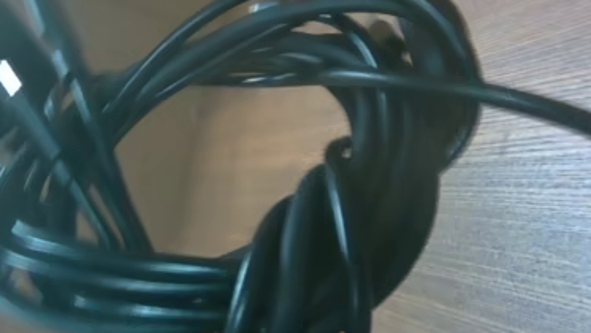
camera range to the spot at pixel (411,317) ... 298 millimetres
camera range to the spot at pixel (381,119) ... 100 millimetres
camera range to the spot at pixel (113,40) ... 871 millimetres
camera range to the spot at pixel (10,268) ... 88 millimetres
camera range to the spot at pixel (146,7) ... 893 millimetres
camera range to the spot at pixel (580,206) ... 224 millimetres
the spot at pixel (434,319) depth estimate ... 281 millimetres
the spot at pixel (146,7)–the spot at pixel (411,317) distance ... 774 millimetres
